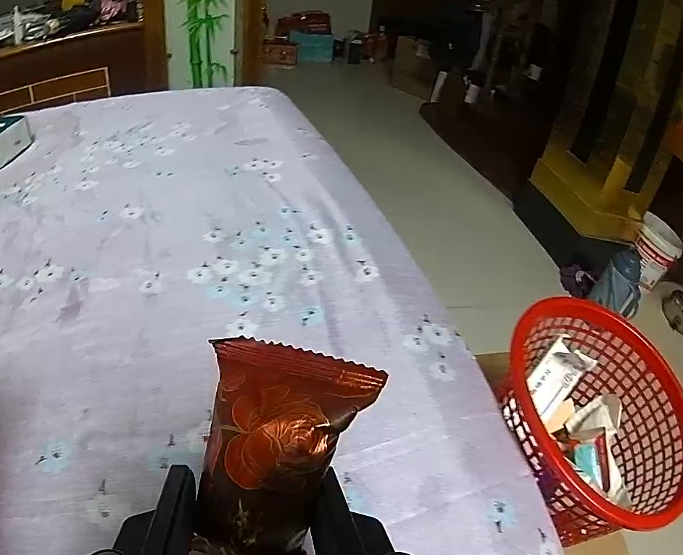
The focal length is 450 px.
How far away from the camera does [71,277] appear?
32.3cm

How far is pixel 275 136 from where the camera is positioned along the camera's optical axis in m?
0.579

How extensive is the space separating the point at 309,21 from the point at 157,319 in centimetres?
442.7

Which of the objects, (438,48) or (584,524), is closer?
(584,524)

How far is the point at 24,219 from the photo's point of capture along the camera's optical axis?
37.9 centimetres

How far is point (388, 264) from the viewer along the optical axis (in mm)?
388

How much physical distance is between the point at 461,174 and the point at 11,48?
2239 mm

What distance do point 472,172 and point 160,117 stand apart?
2.222 m

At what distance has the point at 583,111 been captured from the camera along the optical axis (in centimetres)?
171.2

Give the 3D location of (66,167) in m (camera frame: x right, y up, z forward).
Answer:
(-0.331, 0.154, 0.471)

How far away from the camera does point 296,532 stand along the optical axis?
0.094 metres

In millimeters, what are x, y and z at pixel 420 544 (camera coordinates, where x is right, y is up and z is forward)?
(49, -139, 207)

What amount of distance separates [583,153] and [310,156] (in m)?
1.736

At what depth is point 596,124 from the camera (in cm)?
166.1

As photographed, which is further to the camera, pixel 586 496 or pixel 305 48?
pixel 305 48

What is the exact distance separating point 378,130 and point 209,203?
2.532 m

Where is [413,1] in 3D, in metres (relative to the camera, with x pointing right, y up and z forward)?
(0.907, 2.937, 4.045)

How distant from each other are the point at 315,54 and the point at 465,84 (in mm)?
1615

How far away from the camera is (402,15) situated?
13.657 ft

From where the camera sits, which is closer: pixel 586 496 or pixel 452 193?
pixel 586 496

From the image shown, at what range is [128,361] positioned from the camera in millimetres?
270

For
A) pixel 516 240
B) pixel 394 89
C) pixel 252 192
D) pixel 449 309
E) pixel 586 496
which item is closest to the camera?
pixel 586 496

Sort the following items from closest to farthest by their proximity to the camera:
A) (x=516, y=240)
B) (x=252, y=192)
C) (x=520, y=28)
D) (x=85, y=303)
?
(x=85, y=303), (x=252, y=192), (x=516, y=240), (x=520, y=28)
